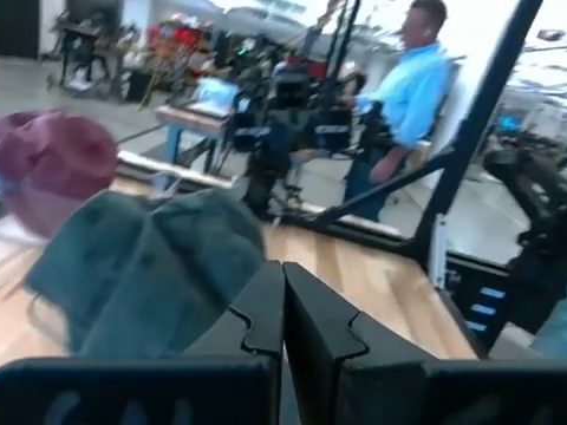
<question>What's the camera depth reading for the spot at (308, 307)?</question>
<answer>8 centimetres</answer>
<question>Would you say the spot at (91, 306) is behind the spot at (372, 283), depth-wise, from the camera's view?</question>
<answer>no</answer>
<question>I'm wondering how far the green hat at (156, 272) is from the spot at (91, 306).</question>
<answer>5 centimetres</answer>
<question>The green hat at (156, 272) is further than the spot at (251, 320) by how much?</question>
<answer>17 centimetres</answer>
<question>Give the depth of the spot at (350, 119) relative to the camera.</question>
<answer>61 centimetres</answer>
